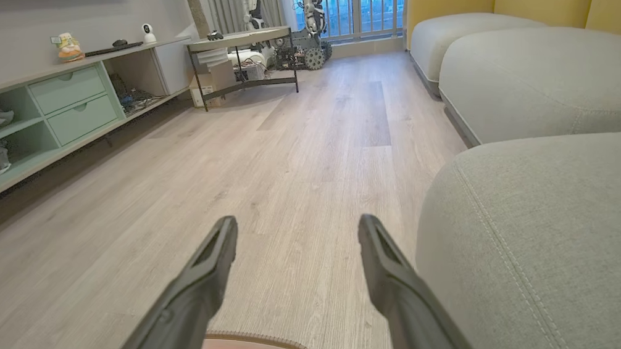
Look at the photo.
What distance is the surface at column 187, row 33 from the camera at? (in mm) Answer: 2862 mm
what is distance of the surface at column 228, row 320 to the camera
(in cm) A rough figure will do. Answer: 68 cm
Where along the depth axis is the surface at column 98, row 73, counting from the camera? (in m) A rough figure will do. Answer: 1.59 m
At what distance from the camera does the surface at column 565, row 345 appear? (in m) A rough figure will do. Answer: 0.23 m
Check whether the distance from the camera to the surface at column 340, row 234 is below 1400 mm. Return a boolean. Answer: True
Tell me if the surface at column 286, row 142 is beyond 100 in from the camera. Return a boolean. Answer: False
